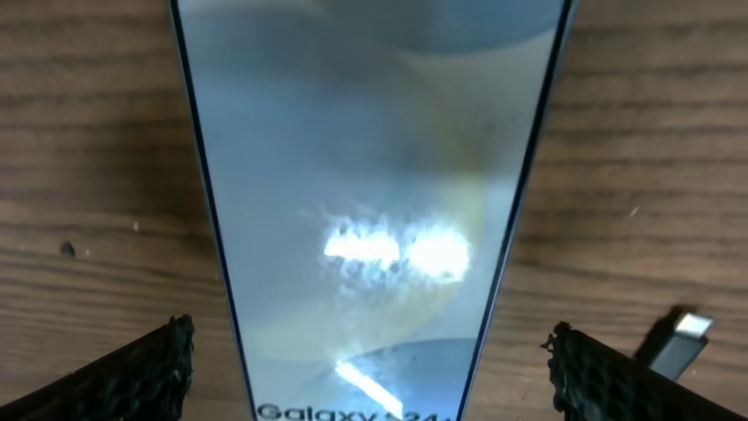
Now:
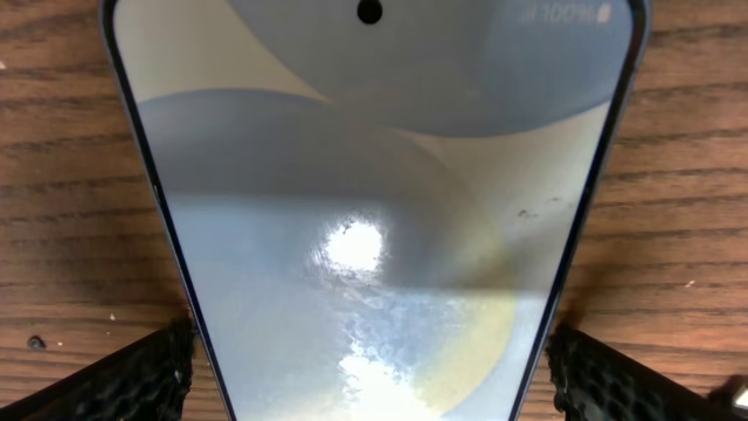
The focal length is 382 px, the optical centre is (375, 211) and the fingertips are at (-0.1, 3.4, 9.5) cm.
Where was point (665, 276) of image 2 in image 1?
[614, 204]
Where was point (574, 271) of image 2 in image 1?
[536, 195]
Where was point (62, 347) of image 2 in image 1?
[89, 256]
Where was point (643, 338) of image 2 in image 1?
[597, 265]
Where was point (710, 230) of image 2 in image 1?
[647, 161]
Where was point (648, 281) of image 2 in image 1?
[599, 207]
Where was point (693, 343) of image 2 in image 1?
[641, 271]
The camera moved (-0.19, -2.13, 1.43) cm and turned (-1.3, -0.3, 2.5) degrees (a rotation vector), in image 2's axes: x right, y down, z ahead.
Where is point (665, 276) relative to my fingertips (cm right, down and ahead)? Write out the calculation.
Same point in image 1: (614, 204)
Lens distortion: small
Without the rotation = (614, 204) rotated by (1.3, 0.3, -2.5) degrees = (616, 185)
Parallax in y = 185 − 276 = -91 px
Pixels from centre = 185 − 211 = -26 px
Depth = (focal length × move down − pixels from centre × move ahead) / parallax = (382 × (-2.13) − (-26) × 1.43) / (-91) = (-813.66 − (-37.18)) / (-91) = -776.48 / (-91) = 8.5 cm
Right of the camera = (x − centre x) × depth / focal length = (665 − 375) × 8.5 / 382 = 6.5 cm
Down from the camera = (y − centre y) × depth / focal length = (276 − 211) × 8.5 / 382 = 1.4 cm
From the fingertips = (right, down, depth) − fingertips = (6.5, 1.4, 8.5) − (-0.1, 3.4, 9.5) = (6.6, -2.0, -1.0) cm
Between the fingers? no
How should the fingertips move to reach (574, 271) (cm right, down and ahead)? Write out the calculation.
Same point in image 1: (536, 195)
Lens distortion: small
Without the rotation = (536, 195) rotated by (1.3, 0.3, -2.5) degrees = (538, 179)
Parallax in y = 179 − 271 = -92 px
Pixels from centre = 179 − 211 = -32 px
Depth = (focal length × move down − pixels from centre × move ahead) / parallax = (382 × (-2.13) − (-32) × 1.43) / (-92) = (-813.66 − (-45.76)) / (-92) = -767.9 / (-92) = 8.3 cm
Right of the camera = (x − centre x) × depth / focal length = (574 − 375) × 8.3 / 382 = 4.3 cm
Down from the camera = (y − centre y) × depth / focal length = (271 − 211) × 8.3 / 382 = 1.3 cm
From the fingertips = (right, down, depth) − fingertips = (4.3, 1.3, 8.3) − (-0.1, 3.4, 9.5) = (4.4, -2.1, -1.2) cm
Between the fingers? no
